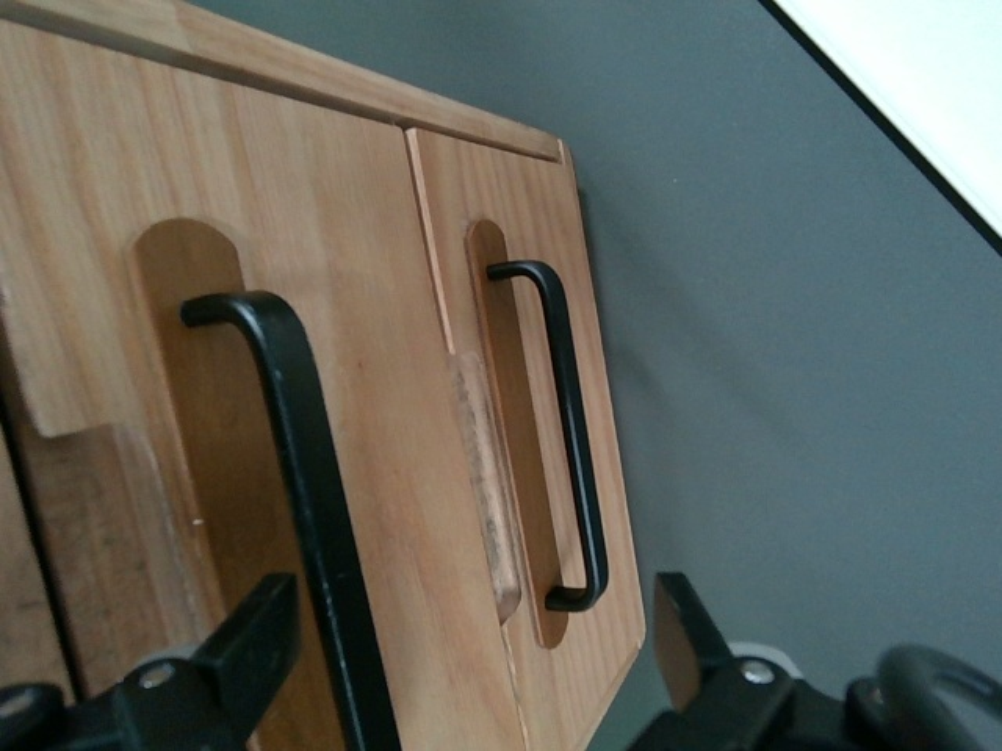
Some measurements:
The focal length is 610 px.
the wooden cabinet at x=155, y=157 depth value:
15.5 cm
